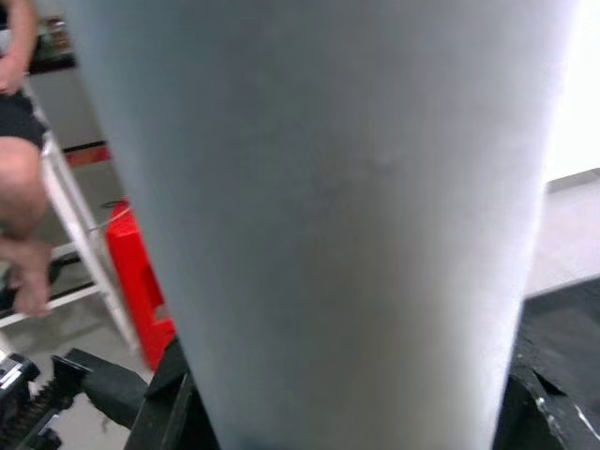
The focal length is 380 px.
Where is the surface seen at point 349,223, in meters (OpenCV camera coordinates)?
(0.006, 0.000, 0.046)

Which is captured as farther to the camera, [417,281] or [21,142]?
[21,142]

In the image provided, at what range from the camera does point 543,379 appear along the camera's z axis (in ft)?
0.202

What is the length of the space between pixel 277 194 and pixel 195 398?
40mm

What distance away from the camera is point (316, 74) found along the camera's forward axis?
0.040 meters

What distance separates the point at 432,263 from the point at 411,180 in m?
0.012

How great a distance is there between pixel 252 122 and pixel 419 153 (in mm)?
20

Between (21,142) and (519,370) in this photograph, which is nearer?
(519,370)

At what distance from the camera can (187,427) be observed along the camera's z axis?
0.060m

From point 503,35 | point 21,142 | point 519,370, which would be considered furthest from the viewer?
point 21,142

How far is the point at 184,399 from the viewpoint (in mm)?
62

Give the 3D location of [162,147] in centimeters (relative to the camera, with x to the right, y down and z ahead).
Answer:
(-1.7, -0.9, 4.6)

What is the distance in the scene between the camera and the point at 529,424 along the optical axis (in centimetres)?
6.0

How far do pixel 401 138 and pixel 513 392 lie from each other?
0.162ft

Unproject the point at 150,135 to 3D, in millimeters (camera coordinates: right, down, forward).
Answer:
(-18, -11, 46)

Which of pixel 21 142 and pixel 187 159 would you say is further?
pixel 21 142

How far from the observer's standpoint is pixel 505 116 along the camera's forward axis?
0.145ft

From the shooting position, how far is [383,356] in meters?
0.054

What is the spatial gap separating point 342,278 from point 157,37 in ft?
0.114

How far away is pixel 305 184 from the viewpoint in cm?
4.5

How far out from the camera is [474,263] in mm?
50

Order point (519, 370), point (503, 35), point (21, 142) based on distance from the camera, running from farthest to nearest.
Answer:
1. point (21, 142)
2. point (519, 370)
3. point (503, 35)

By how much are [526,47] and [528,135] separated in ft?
0.034
